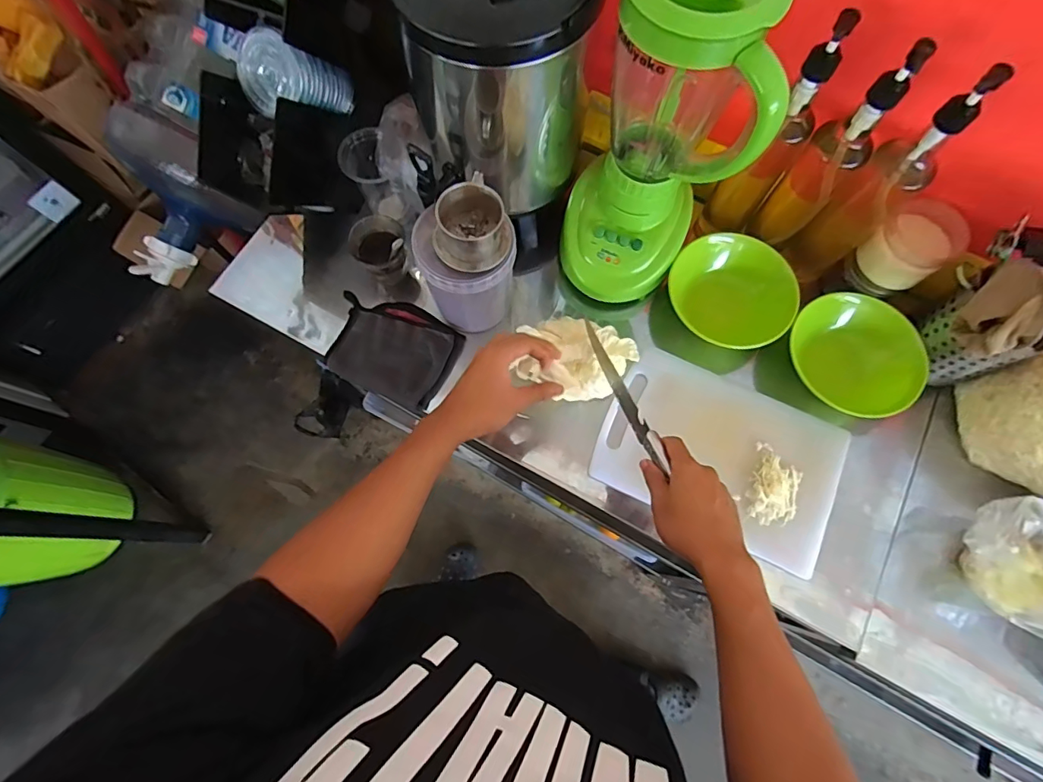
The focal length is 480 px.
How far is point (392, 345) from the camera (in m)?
0.672
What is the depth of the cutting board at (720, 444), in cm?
64.0
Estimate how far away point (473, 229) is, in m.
0.521
